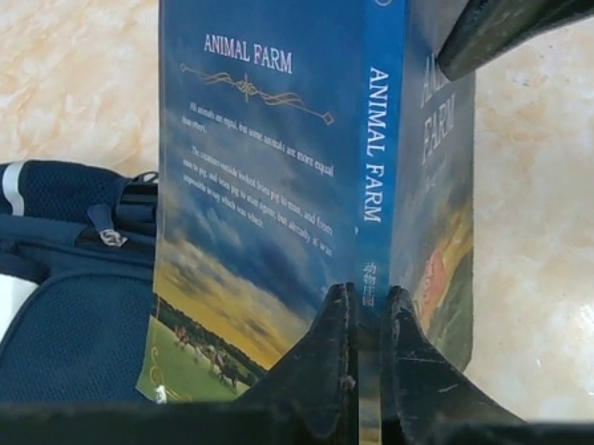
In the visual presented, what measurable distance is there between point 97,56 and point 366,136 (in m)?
0.436

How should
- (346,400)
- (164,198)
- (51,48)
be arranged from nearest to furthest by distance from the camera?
(346,400)
(164,198)
(51,48)

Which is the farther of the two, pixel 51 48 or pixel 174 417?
pixel 51 48

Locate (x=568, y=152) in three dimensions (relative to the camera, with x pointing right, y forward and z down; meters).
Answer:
(0.170, 0.341, -0.044)

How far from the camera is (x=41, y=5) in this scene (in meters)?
0.556

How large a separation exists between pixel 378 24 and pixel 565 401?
253 mm

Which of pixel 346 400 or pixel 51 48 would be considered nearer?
pixel 346 400

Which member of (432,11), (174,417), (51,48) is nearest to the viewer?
(174,417)

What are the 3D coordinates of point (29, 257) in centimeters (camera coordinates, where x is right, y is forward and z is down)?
(-15.0, 34.7, 2.0)

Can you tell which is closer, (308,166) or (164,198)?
(308,166)

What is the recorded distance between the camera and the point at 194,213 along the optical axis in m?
0.207

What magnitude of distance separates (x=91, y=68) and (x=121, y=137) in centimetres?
8.4

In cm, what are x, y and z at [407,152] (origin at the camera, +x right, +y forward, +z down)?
(2.6, 13.3, -1.6)

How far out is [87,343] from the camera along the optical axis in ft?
0.961

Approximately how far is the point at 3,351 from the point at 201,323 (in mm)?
137

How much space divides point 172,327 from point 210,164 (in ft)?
0.250

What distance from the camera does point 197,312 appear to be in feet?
0.721

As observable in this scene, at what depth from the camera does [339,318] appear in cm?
11.8

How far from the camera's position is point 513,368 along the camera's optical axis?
303 millimetres

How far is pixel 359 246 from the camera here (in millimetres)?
137

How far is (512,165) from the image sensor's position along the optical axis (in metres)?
0.350

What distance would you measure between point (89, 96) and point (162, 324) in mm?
310

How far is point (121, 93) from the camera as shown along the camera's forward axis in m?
0.480
